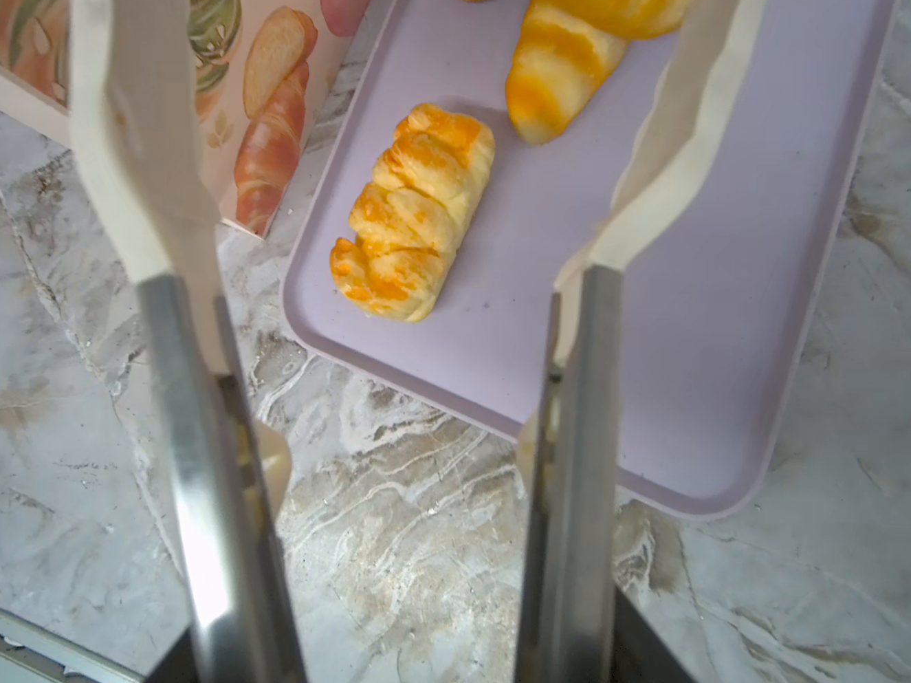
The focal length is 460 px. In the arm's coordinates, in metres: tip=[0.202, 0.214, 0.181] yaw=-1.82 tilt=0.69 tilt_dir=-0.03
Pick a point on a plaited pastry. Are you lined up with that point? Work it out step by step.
Plaited pastry: pixel (414, 214)
Spot straight below the gripper: (468, 454)
Offset right in the picture ≈ -0.020 m
Offset up in the picture ≈ 0.112 m
Picture right, in the arm's axes = (cos(yaw), sin(yaw)) = (cos(-1.82), sin(-1.82)) = (-0.247, -0.969)
Picture up, in the arm's axes = (-sin(yaw), cos(yaw)) = (0.969, -0.247)
Move = offset right · picture right + offset up · picture up = -0.020 · (-0.247, -0.969) + 0.112 · (0.969, -0.247) = (0.113, -0.008) m
Goal = tip + move = (0.202, 0.214) + (0.113, -0.008) = (0.315, 0.206) m
Distance to move = √(0.113² + (-0.008)²) = 0.113 m
Lined up (within 0.02 m)? 0.113 ≥ 0.02, so no
